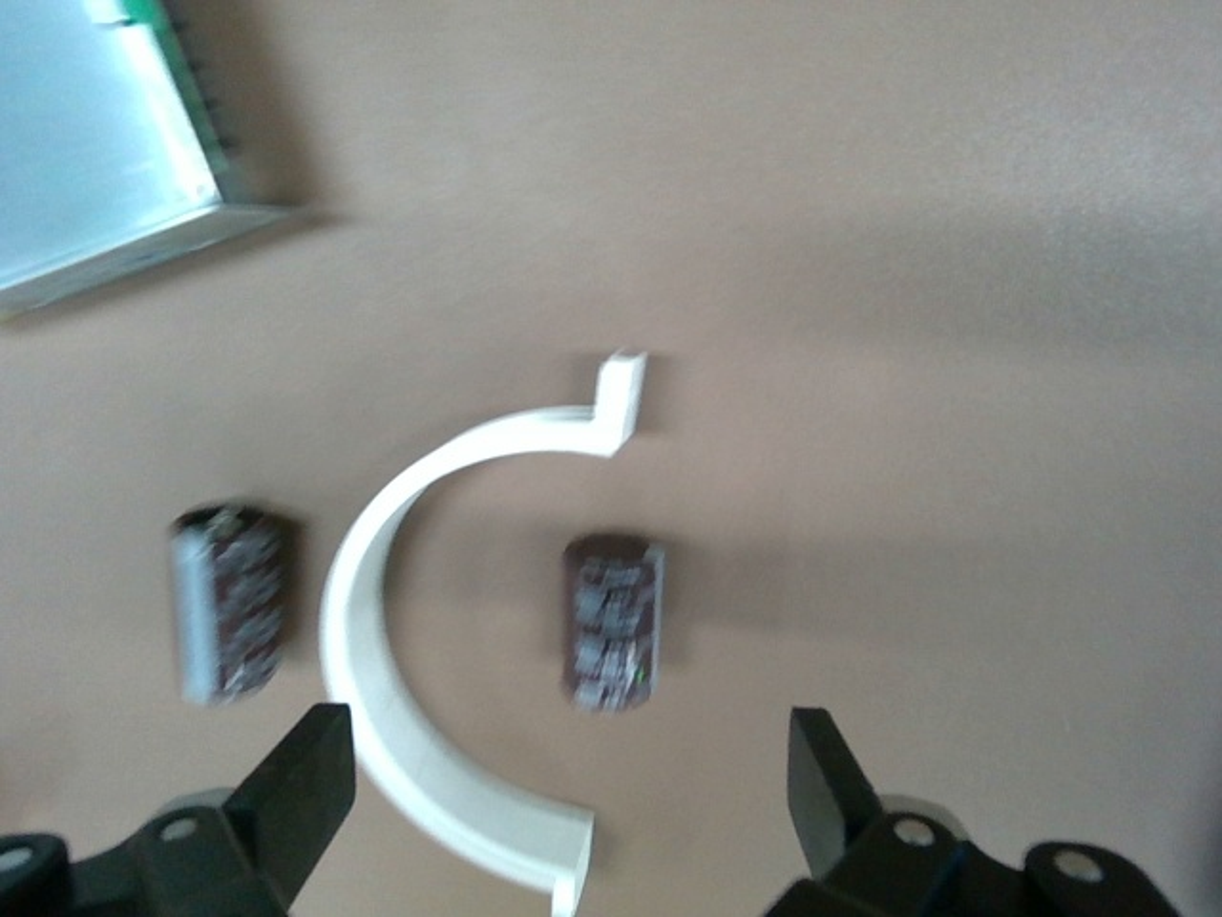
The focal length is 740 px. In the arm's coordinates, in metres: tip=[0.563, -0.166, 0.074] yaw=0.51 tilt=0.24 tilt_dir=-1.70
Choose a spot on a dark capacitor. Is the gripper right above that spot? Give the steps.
Dark capacitor: at (615, 621)
Where the gripper would land: (611, 618)
Offset right in the picture ≈ 0.001 m
Offset up in the picture ≈ -0.002 m
Picture right, in the arm's axes = (cos(yaw), sin(yaw)) = (cos(0.51), sin(0.51)) = (0.873, 0.488)
Picture up, in the arm's axes = (-sin(yaw), cos(yaw)) = (-0.488, 0.873)
Move = offset right × picture right + offset up × picture up = 0.001 × (0.873, 0.488) + (-0.002) × (-0.488, 0.873) = (0.002, -0.001) m
Target = tip + move = (0.563, -0.166) + (0.002, -0.001) = (0.565, -0.167) m
Length of the move = √(0.002² + (-0.001)²) = 0.002 m
Lined up (within 0.02 m)? 0.002 < 0.02, so yes
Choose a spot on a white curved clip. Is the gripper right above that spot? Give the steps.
White curved clip: at (359, 637)
Where the gripper would land: (611, 618)
Offset right in the picture ≈ -0.088 m
Offset up in the picture ≈ -0.017 m
Picture right, in the arm's axes = (cos(yaw), sin(yaw)) = (cos(0.51), sin(0.51)) = (0.873, 0.488)
Picture up, in the arm's axes = (-sin(yaw), cos(yaw)) = (-0.488, 0.873)
Move = offset right × picture right + offset up × picture up = -0.088 × (0.873, 0.488) + (-0.017) × (-0.488, 0.873) = (-0.069, -0.058) m
Target = tip + move = (0.563, -0.166) + (-0.069, -0.058) = (0.494, -0.224) m
Length of the move = √((-0.069)² + (-0.058)²) = 0.090 m
Lined up (within 0.02 m)? 0.090 ≥ 0.02, so no
